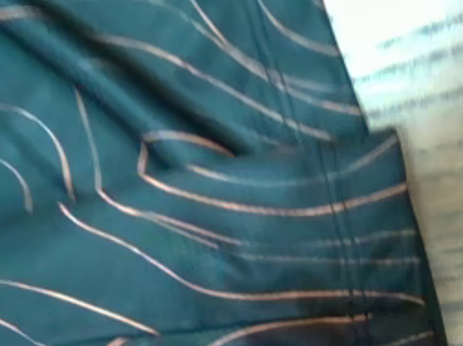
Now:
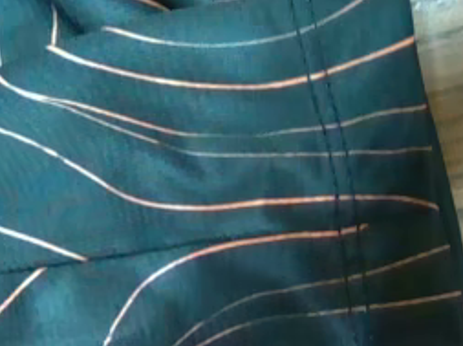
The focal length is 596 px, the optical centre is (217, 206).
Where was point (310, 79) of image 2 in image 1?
[333, 209]
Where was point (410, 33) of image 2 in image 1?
[404, 181]
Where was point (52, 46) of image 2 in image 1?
[143, 175]
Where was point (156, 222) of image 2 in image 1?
[214, 306]
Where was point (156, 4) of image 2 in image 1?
[224, 150]
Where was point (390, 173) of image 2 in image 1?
[390, 276]
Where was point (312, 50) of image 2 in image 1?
[335, 189]
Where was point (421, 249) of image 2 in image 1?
[413, 333]
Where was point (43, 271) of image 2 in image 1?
[123, 342]
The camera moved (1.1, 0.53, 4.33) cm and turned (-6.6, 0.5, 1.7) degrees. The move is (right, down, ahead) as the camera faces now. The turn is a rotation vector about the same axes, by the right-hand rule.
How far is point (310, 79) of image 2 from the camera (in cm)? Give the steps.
Match in image 1: (333, 209)
Lens distortion: small
With the camera's turn undone = (333, 209) rotated by (6.6, -0.5, -1.7) degrees = (327, 137)
Disparity in y = 137 - 79 = 58 px
Pixels from centre = 137 - 206 = -69 px
Depth = (focal length · move down - pixels from centre · move ahead) / disparity = (596 · 0.53 - (-69) · 4.33) / 58 = (315.88 - (-298.77)) / 58 = 614.65 / 58 = 10.6 cm
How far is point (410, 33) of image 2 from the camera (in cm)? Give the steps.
Match in image 1: (404, 181)
Lens distortion: small
With the camera's turn undone = (404, 181) rotated by (6.6, -0.5, -1.7) degrees = (399, 106)
Disparity in y = 106 - 33 = 73 px
Pixels from centre = 106 - 206 = -100 px
Depth = (focal length · move down - pixels from centre · move ahead) / disparity = (596 · 0.53 - (-100) · 4.33) / 73 = (315.88 - (-433)) / 73 = 748.88 / 73 = 10.3 cm
